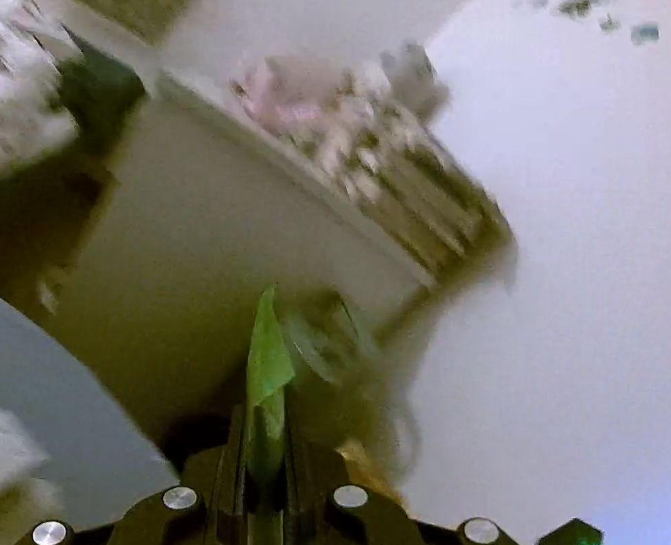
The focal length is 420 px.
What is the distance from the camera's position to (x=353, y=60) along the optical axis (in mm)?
1646

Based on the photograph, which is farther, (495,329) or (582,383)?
(495,329)

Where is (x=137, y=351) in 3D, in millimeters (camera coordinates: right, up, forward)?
(-366, -145, 711)

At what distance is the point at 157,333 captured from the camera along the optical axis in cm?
70.3

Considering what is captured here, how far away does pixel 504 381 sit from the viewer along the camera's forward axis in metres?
0.603

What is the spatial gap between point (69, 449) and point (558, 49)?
1305mm

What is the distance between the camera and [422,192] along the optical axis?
71.3 cm

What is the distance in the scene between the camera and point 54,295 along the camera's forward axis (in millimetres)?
645

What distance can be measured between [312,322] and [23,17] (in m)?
1.495

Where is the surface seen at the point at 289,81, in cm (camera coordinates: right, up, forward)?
(-16.3, 78.3, 158.8)

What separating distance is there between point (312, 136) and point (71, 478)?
872mm

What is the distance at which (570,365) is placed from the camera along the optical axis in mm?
532

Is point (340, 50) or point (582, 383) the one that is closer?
point (582, 383)

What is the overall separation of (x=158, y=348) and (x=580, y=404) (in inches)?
27.87

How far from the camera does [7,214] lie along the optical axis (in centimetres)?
80.2

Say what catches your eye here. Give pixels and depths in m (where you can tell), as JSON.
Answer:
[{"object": "green paper scrap", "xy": [269, 378]}, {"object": "grey round table", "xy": [3, 337], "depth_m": 0.245}]

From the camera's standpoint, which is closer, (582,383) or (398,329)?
(582,383)

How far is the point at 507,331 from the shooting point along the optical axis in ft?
2.127
